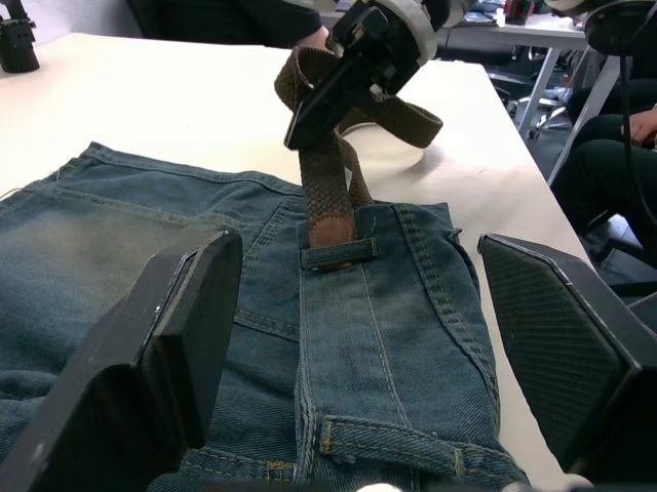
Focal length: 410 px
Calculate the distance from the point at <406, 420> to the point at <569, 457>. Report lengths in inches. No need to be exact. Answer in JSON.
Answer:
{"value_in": 4}
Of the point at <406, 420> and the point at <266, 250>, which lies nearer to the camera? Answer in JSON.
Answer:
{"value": "point at <406, 420>"}
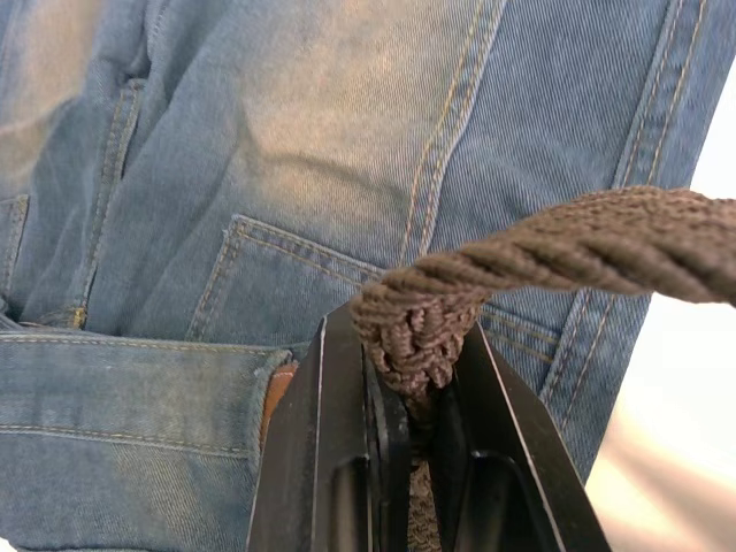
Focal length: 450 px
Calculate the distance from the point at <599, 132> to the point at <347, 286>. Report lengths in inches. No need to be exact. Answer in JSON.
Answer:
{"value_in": 4}
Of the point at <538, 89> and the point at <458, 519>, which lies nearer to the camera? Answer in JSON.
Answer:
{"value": "point at <458, 519>"}
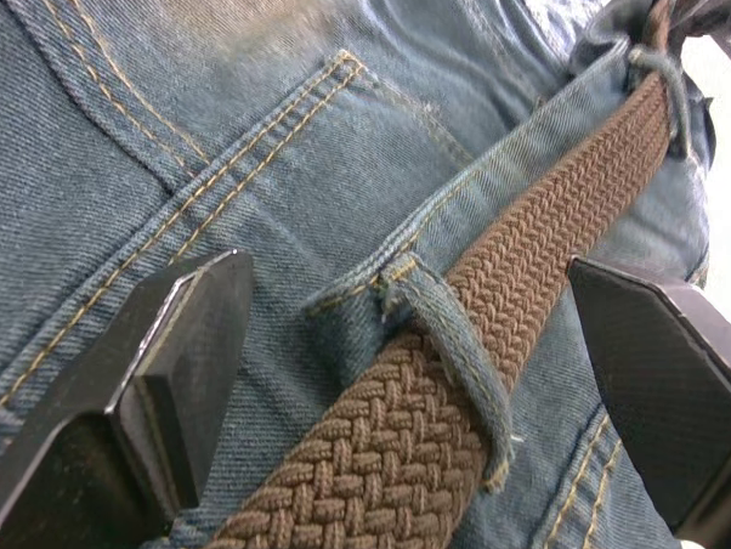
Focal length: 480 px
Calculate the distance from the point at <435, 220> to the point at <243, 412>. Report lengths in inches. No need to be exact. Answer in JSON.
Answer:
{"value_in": 3}
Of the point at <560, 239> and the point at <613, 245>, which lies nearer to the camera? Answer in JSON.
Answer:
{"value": "point at <560, 239>"}
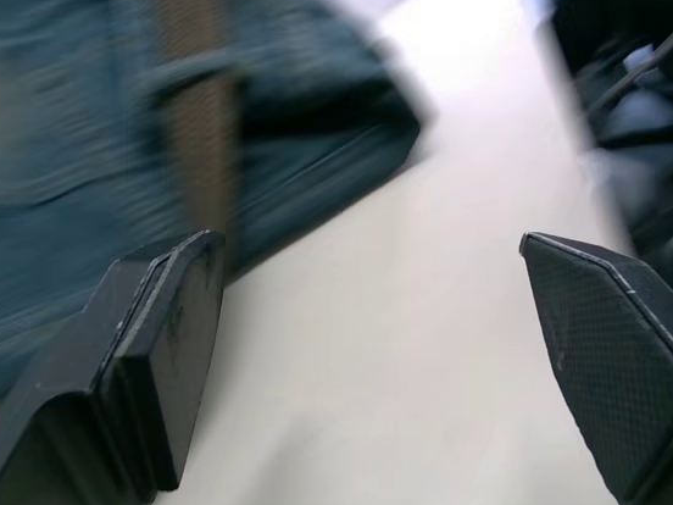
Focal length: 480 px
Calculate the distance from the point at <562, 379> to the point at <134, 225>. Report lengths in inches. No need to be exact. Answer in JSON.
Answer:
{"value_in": 6}
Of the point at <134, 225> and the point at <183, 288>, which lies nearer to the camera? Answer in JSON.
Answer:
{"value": "point at <183, 288>"}
